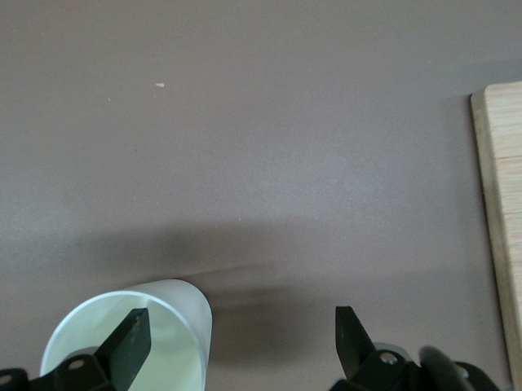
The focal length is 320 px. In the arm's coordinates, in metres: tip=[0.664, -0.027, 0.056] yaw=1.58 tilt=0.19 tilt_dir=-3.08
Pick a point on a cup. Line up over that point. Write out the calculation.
Cup: pixel (95, 318)
Where the gripper would land: (247, 286)
Gap right in the picture: about -0.074 m
Gap up in the picture: about -0.001 m
Picture right, in the arm's axes = (cos(yaw), sin(yaw)) = (cos(1.58), sin(1.58)) = (-0.009, 1.000)
Picture up, in the arm's axes = (-sin(yaw), cos(yaw)) = (-1.000, -0.009)
Move = gap right * picture right + gap up * picture up = -0.074 * (-0.009, 1.000) + (-0.001) * (-1.000, -0.009) = (0.002, -0.074) m
Target = tip + move = (0.664, -0.027) + (0.002, -0.074) = (0.666, -0.101) m
Length of the move = sqrt(0.002^2 + (-0.074)^2) = 0.074 m
Lined up before moving (within 0.02 m)? 0.074 >= 0.02, so no
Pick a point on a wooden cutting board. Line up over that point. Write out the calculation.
Wooden cutting board: pixel (497, 105)
Where the gripper would land: (247, 286)
Gap right in the picture: about 0.178 m
Gap up in the picture: about 0.124 m
Picture right, in the arm's axes = (cos(yaw), sin(yaw)) = (cos(1.58), sin(1.58)) = (-0.009, 1.000)
Picture up, in the arm's axes = (-sin(yaw), cos(yaw)) = (-1.000, -0.009)
Move = gap right * picture right + gap up * picture up = 0.178 * (-0.009, 1.000) + 0.124 * (-1.000, -0.009) = (-0.126, 0.177) m
Target = tip + move = (0.664, -0.027) + (-0.126, 0.177) = (0.538, 0.150) m
Length of the move = sqrt((-0.126)^2 + 0.177^2) = 0.217 m
Lined up before moving (within 0.02 m)? 0.217 >= 0.02, so no
